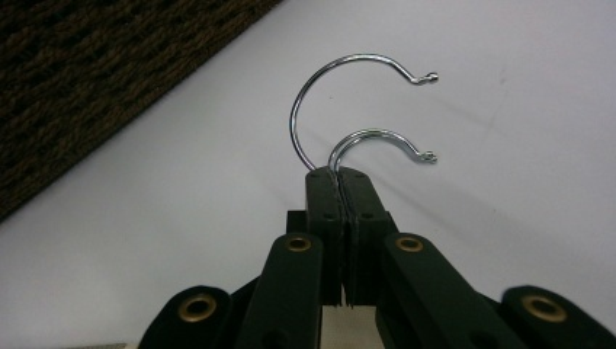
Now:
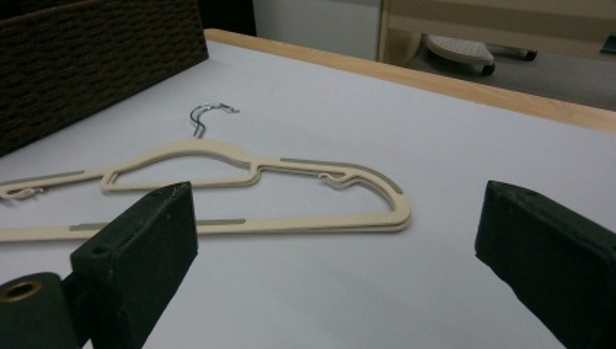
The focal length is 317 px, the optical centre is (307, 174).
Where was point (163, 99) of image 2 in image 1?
[248, 95]
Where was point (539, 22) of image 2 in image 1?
out of view
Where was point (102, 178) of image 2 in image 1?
out of view
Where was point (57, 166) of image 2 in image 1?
[60, 304]
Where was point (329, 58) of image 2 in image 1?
out of view
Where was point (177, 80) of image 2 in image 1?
[270, 35]
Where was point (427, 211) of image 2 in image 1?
out of view
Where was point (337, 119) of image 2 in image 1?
out of view
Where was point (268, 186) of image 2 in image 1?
out of view
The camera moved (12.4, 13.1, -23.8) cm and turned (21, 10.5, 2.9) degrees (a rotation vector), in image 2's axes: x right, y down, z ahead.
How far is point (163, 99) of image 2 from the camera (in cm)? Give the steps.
Match in image 1: (248, 95)
Lens distortion: small
Corrected for the turn = (248, 95) rotated by (-21, -10.5, -2.9) degrees = (185, 217)
Shift in y = 217 − 99 = 118 px
Pixels from centre = 217 − 174 = 43 px
Depth = (focal length × move down − pixels from centre × move ahead) ÷ shift = (317 × 13.1 − 43 × (-23.8)) ÷ 118 = (4152.7 − (-1023.4)) ÷ 118 = 5176.1 ÷ 118 = 43.9 cm
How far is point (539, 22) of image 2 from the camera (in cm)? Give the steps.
Match in image 1: out of view, so can't triangulate
Depth ≈ 111.4 cm
